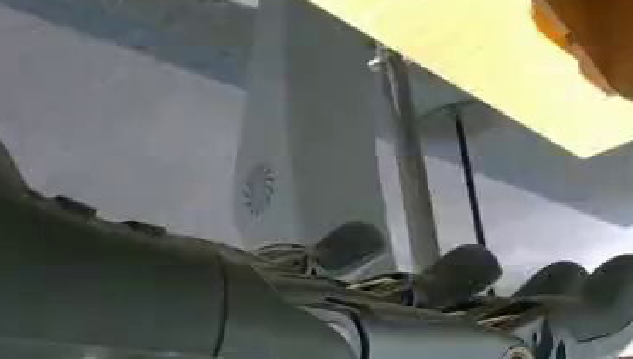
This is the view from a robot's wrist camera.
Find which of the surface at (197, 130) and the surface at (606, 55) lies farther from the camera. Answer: The surface at (197, 130) is the farther one.
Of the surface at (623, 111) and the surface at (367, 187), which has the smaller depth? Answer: The surface at (623, 111), I think.
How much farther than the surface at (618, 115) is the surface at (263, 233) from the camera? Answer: The surface at (263, 233) sits 0.72 m further back.
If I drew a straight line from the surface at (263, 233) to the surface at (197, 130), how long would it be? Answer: The distance is about 0.91 m.
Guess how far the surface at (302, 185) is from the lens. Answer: 1.24 m or so.
